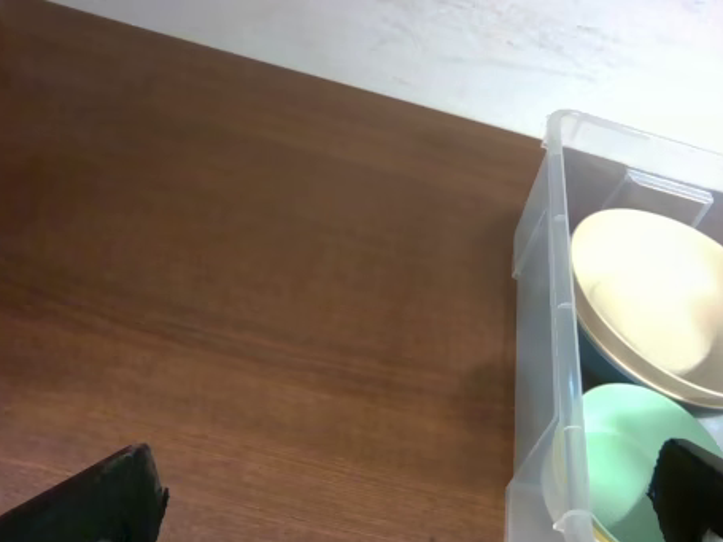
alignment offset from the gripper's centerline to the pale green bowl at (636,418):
16.0cm to the right / 17.3cm down
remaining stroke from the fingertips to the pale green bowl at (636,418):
21.7cm
